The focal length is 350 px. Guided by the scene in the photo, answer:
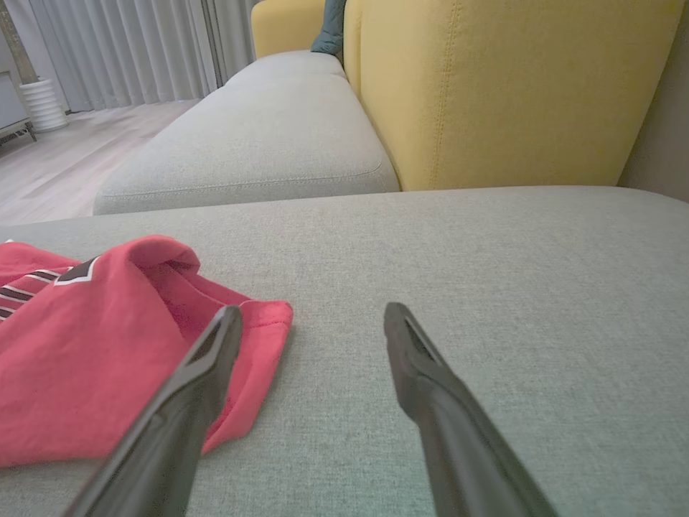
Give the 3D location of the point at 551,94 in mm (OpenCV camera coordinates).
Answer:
(263, -209, 488)

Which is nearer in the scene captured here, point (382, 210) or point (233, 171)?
point (382, 210)

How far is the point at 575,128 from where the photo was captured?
0.52m

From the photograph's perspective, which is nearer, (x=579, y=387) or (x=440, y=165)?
(x=579, y=387)

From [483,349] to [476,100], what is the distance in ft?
1.29

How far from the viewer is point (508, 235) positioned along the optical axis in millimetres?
327

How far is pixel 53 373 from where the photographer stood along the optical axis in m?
0.16

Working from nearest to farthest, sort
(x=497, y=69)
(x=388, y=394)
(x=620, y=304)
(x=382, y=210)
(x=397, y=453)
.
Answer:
(x=397, y=453)
(x=388, y=394)
(x=620, y=304)
(x=382, y=210)
(x=497, y=69)

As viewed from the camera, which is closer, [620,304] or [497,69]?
[620,304]

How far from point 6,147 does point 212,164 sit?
3000 mm

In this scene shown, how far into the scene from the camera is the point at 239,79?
5.157 feet

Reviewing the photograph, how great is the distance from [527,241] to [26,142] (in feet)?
11.43

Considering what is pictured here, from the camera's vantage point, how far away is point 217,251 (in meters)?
0.31

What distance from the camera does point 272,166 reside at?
611mm

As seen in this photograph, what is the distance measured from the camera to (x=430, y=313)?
0.24 m

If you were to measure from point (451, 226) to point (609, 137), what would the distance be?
0.35m

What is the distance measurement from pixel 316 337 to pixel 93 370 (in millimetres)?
124

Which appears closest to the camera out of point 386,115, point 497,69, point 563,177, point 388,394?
point 388,394

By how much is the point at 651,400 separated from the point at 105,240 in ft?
1.48

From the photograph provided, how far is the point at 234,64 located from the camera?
3.39 metres

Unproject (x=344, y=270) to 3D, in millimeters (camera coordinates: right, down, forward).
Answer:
(-1, 10, 281)

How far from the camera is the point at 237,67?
3394 millimetres

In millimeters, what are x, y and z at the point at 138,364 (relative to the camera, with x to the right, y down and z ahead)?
(-101, 52, 160)
